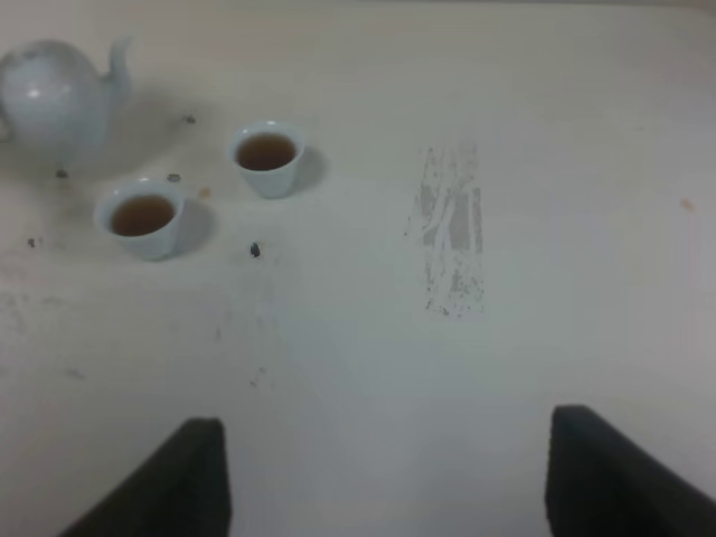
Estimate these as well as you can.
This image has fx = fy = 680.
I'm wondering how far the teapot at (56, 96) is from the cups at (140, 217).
0.093 metres.
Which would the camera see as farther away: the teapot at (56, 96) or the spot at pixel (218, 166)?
The spot at pixel (218, 166).
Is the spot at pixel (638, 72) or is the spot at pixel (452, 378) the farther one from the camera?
The spot at pixel (638, 72).
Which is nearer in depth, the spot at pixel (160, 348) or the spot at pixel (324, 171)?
The spot at pixel (160, 348).
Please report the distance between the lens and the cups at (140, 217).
0.473 metres.
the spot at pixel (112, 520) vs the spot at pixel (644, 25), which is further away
The spot at pixel (644, 25).
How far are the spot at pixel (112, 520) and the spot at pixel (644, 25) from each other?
0.712 metres.
